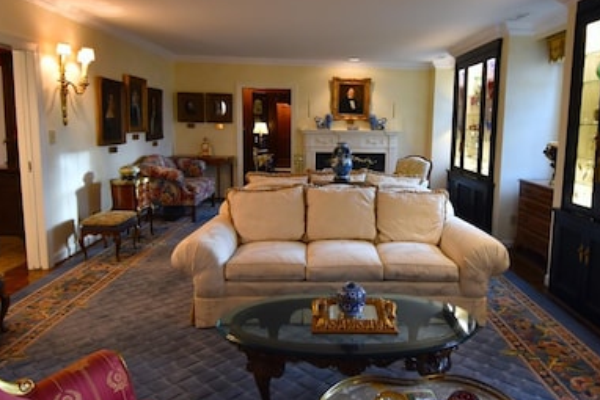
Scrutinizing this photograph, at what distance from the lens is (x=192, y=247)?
309cm

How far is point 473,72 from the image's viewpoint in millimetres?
5827

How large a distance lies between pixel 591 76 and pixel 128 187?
491 centimetres

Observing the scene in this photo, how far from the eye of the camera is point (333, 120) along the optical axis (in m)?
8.22

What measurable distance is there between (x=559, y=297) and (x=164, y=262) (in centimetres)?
370

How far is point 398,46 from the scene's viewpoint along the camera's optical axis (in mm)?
6418

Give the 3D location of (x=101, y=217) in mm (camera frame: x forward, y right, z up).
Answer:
(4794, -2008, -162)

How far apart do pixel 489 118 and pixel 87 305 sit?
4.64 metres

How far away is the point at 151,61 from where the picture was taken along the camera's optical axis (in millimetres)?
7169

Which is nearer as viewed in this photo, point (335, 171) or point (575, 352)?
point (575, 352)

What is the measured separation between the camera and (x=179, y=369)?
271 centimetres

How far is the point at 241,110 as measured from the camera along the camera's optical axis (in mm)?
8214

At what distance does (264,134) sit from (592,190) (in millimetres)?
7336

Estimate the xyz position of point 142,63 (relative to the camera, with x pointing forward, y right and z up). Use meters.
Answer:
(6.79, -2.32, 2.05)

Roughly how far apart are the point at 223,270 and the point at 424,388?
1765 millimetres

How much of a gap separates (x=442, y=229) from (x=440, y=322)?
4.62 ft

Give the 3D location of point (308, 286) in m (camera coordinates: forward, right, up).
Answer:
(3.13, 0.07, -0.59)

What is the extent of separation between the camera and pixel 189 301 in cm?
368

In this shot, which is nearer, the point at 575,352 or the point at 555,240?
the point at 575,352

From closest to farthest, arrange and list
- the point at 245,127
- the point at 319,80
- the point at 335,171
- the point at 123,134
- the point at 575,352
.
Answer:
the point at 575,352 < the point at 335,171 < the point at 123,134 < the point at 319,80 < the point at 245,127

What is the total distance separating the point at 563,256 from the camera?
3552 millimetres

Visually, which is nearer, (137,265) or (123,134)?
(137,265)

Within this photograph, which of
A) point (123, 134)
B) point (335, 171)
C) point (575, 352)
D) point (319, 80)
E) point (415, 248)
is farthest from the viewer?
point (319, 80)
